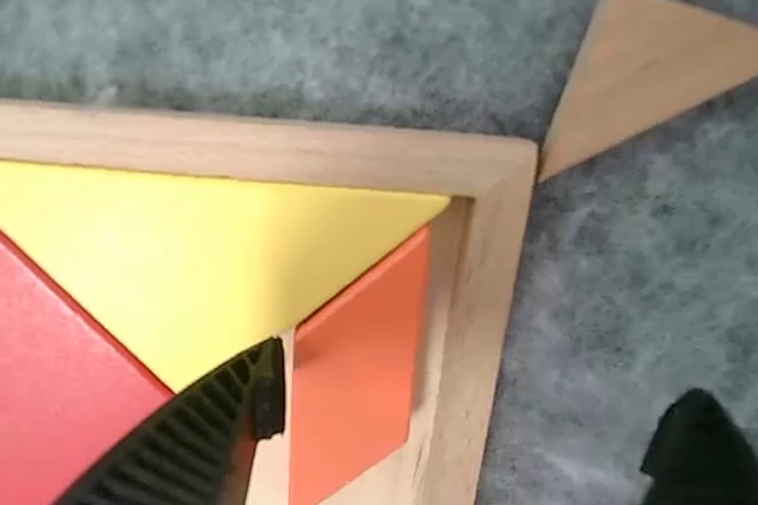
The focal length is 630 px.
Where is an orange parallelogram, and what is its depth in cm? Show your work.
Position in the image: (354, 388)
Endpoints: (293, 365), (417, 379)
Size in pixels = √((417 - 293)² + (379 - 365)²) = 125 px
Actual size ≈ 2.6 cm
Depth = focal length × actual size / size in pixels = 630 × 2.6 / 125 = 13.1 cm
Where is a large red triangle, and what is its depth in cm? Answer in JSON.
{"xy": [36, 359], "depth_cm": 13.2}
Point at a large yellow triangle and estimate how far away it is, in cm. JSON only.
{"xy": [188, 253], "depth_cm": 12.2}
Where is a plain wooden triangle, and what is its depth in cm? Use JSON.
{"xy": [638, 67], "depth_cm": 10.8}
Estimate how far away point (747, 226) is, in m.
0.125
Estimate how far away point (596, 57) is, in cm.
10.8
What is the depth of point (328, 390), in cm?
13.1
